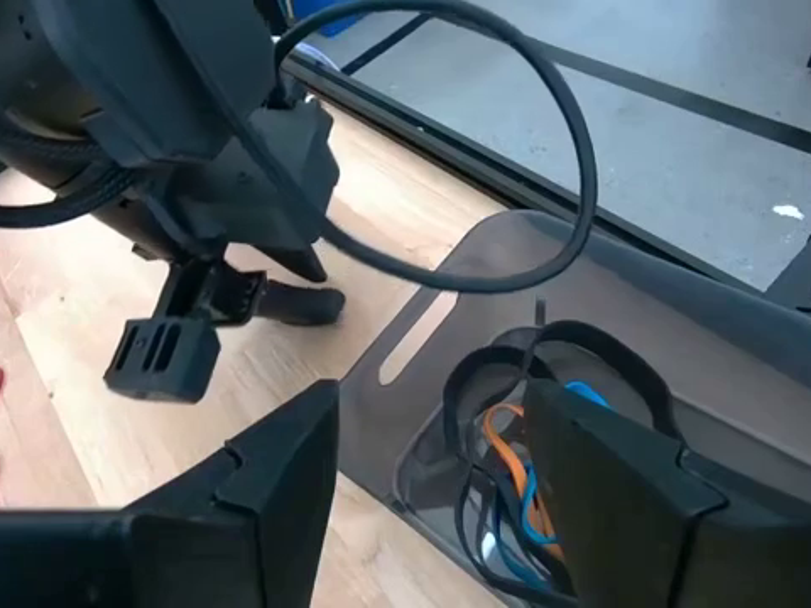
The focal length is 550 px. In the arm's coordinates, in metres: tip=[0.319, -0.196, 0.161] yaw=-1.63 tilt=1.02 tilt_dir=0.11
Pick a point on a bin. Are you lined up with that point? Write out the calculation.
Bin: at (781, 441)
Spot straight below the gripper: (493, 551)
Offset right in the picture ≈ 0.125 m
Offset up in the picture ≈ 0.042 m
Picture right, in the arm's axes = (cos(yaw), sin(yaw)) = (cos(-1.63), sin(-1.63)) = (-0.059, -0.998)
Picture up, in the arm's axes = (-sin(yaw), cos(yaw)) = (0.998, -0.059)
Move = offset right × picture right + offset up × picture up = 0.125 × (-0.059, -0.998) + 0.042 × (0.998, -0.059) = (0.035, -0.127) m
New position = tip + move = (0.319, -0.196) + (0.035, -0.127) = (0.354, -0.323) m
Length of the move = √(0.035² + (-0.127)²) = 0.132 m
Lined up (within 0.02 m)? 0.132 ≥ 0.02, so no
